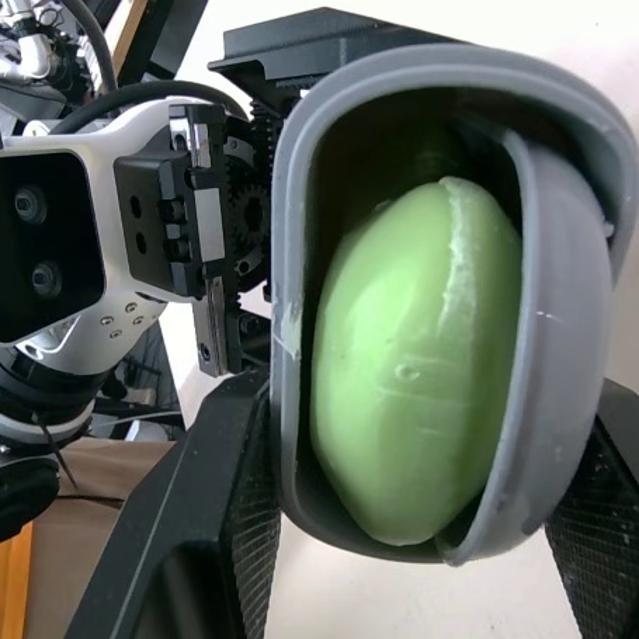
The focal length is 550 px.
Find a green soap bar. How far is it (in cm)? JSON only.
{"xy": [414, 336], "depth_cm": 5.7}
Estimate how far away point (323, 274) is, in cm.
7.0
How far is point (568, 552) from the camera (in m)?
0.074
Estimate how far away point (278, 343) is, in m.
0.067
